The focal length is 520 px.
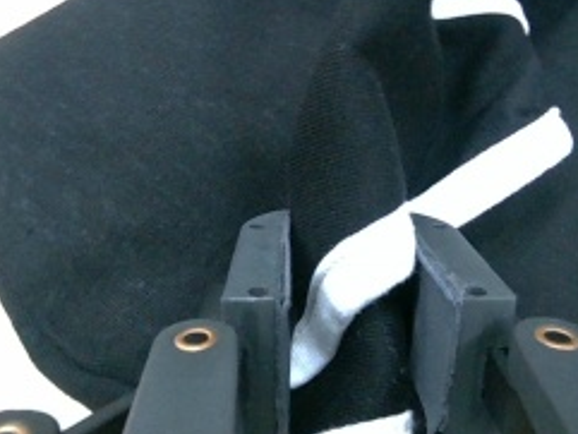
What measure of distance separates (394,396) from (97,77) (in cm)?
13.9

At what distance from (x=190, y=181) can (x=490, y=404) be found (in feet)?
0.32

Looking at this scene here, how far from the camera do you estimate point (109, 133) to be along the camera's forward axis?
159 millimetres

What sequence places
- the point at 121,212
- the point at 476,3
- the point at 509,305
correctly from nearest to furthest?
the point at 509,305 → the point at 121,212 → the point at 476,3

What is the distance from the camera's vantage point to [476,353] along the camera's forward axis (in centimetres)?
7.5

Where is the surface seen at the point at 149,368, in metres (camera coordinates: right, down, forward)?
(-0.017, 0.019, 0.065)

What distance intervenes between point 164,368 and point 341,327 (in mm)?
34

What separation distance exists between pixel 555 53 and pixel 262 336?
15.7cm

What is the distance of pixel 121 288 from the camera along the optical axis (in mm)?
122

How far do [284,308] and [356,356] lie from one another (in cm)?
1.7

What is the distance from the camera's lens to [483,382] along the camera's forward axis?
0.07 meters

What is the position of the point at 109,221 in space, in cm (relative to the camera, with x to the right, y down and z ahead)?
(-4.6, 0.1, 13.3)

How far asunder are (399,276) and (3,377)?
9.0 cm

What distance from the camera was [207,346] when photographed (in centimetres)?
6.9

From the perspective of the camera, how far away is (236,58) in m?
0.17

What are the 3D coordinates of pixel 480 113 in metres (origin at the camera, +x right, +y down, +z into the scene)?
(0.057, -0.030, 0.152)

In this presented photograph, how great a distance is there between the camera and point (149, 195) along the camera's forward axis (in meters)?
0.14

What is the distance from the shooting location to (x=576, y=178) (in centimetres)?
15.0

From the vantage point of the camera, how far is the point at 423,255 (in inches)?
3.56

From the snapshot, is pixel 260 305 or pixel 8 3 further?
pixel 8 3

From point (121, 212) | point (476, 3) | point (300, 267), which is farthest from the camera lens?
point (476, 3)

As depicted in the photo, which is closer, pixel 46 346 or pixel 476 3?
pixel 46 346

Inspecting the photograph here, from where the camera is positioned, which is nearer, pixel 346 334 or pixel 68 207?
pixel 346 334
